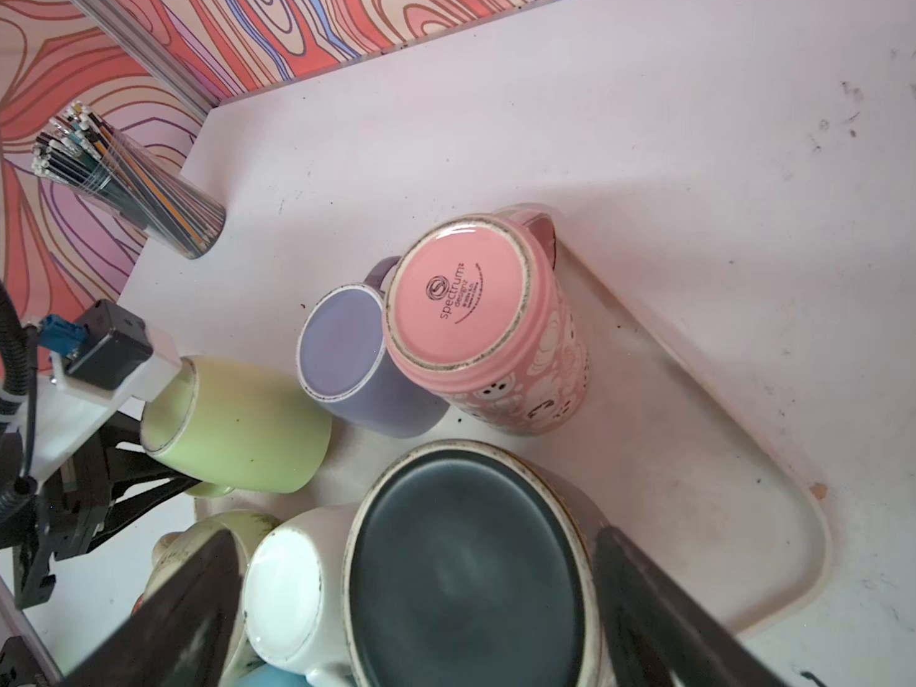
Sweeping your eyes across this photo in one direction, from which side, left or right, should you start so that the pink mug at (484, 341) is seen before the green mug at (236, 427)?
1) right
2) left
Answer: 1
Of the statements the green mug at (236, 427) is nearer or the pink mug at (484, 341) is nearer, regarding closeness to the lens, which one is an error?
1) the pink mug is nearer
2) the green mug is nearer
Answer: 2
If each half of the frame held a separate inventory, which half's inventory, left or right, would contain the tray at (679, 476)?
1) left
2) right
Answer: 2
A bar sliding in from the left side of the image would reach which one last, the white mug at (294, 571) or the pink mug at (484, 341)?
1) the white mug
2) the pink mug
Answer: 2
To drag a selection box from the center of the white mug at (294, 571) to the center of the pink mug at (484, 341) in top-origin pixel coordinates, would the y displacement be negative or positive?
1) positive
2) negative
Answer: 2
